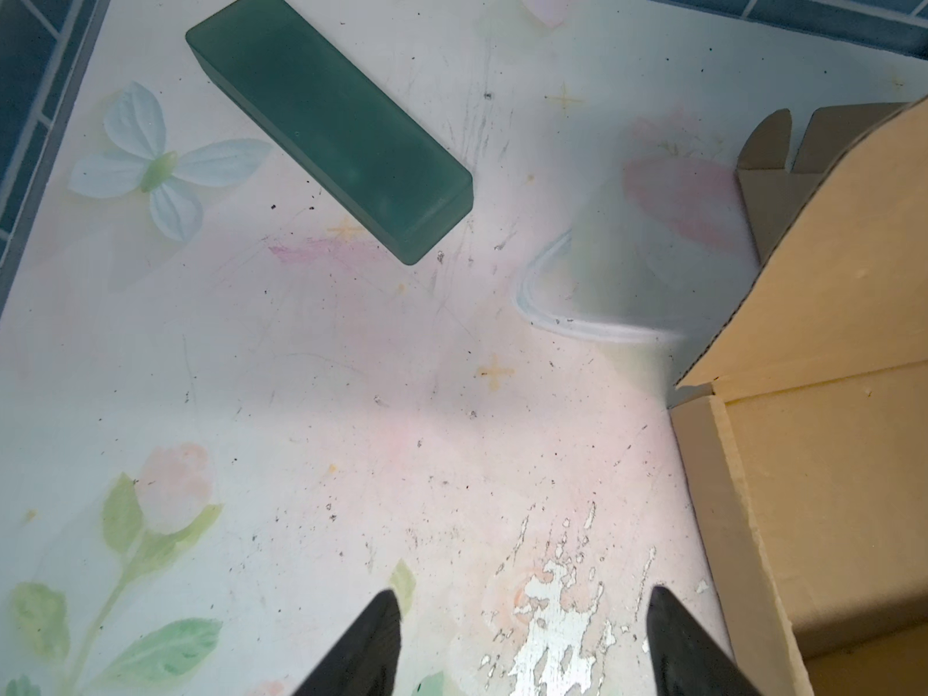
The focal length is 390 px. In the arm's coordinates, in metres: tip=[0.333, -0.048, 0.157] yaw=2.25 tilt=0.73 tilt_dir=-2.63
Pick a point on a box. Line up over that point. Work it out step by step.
Box: at (884, 448)
Going straight down, the gripper lands at: (477, 533)
Offset right in the image ≈ 0.291 m
Offset up in the image ≈ 0.050 m
Image right, in the arm's axes = (cos(yaw), sin(yaw)) = (cos(2.25), sin(2.25)) = (-0.628, 0.778)
Image up, in the arm's axes = (-sin(yaw), cos(yaw)) = (-0.778, -0.628)
Move = offset right × image right + offset up × image up = 0.291 × (-0.628, 0.778) + 0.050 × (-0.778, -0.628) = (-0.222, 0.195) m
New position = tip + move = (0.333, -0.048) + (-0.222, 0.195) = (0.111, 0.147) m
Length of the move = √((-0.222)² + 0.195²) = 0.295 m
Lined up before the move (within 0.02 m)? 0.295 ≥ 0.02, so no
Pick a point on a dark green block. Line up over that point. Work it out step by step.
Dark green block: at (300, 90)
Going straight down, the gripper lands at: (477, 533)
Offset right in the image ≈ -0.123 m
Offset up in the image ≈ 0.261 m
Image right, in the arm's axes = (cos(yaw), sin(yaw)) = (cos(2.25), sin(2.25)) = (-0.628, 0.778)
Image up, in the arm's axes = (-sin(yaw), cos(yaw)) = (-0.778, -0.628)
Move = offset right × image right + offset up × image up = -0.123 × (-0.628, 0.778) + 0.261 × (-0.778, -0.628) = (-0.126, -0.260) m
New position = tip + move = (0.333, -0.048) + (-0.126, -0.260) = (0.207, -0.308) m
Length of the move = √((-0.126)² + (-0.260)²) = 0.289 m
Lined up before the move (within 0.02 m)? 0.289 ≥ 0.02, so no
